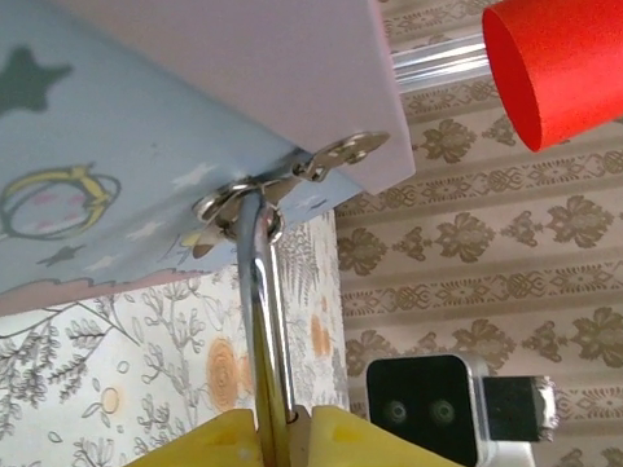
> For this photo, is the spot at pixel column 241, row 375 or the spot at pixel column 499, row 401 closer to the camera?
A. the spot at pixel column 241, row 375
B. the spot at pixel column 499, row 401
B
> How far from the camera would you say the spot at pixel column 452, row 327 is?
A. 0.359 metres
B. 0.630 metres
B
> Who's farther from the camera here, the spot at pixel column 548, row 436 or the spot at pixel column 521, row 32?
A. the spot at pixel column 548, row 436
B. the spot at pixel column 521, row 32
B
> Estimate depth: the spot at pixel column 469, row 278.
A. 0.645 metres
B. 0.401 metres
A
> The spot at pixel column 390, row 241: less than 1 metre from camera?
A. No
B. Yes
B
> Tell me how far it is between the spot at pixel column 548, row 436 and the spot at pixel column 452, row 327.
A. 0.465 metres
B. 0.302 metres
A
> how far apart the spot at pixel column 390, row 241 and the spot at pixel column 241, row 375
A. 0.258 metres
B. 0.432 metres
B
